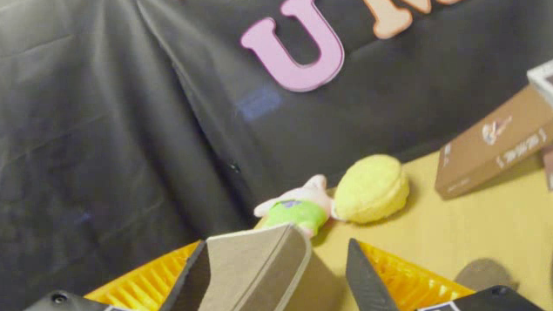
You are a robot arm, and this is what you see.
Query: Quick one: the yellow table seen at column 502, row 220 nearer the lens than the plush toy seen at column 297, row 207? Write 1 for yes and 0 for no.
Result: 1
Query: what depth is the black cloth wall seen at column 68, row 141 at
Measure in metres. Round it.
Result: Approx. 0.76 metres
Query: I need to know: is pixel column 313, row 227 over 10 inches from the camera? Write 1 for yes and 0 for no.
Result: 1
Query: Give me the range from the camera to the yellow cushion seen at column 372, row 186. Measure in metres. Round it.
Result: Approx. 0.53 metres
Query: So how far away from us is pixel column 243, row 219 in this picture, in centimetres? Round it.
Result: Approx. 105 centimetres
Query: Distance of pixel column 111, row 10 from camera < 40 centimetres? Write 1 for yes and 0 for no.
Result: 0
